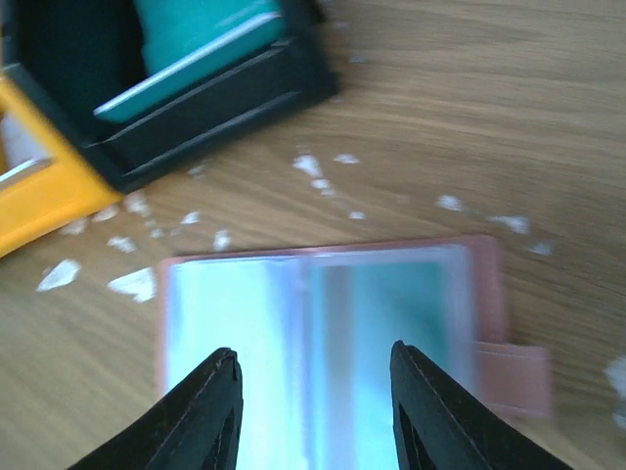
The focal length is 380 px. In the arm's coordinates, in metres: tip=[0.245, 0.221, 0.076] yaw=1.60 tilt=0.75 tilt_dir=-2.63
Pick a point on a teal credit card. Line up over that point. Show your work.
Teal credit card: at (192, 41)
Spot straight below the gripper: (371, 348)
Gap right in the picture ≈ -0.090 m
Gap up in the picture ≈ 0.153 m
Picture right, in the arm's axes = (cos(yaw), sin(yaw)) = (cos(1.60), sin(1.60)) = (-0.029, 1.000)
Picture up, in the arm's axes = (-sin(yaw), cos(yaw)) = (-1.000, -0.029)
Move = gap right · picture right + gap up · picture up = -0.090 · (-0.029, 1.000) + 0.153 · (-1.000, -0.029) = (-0.150, -0.094) m
Target = tip + move = (0.245, 0.221) + (-0.150, -0.094) = (0.095, 0.127) m
Distance to move = √((-0.150)² + (-0.094)²) = 0.177 m
Lined up already (within 0.02 m)? 0.177 ≥ 0.02, so no
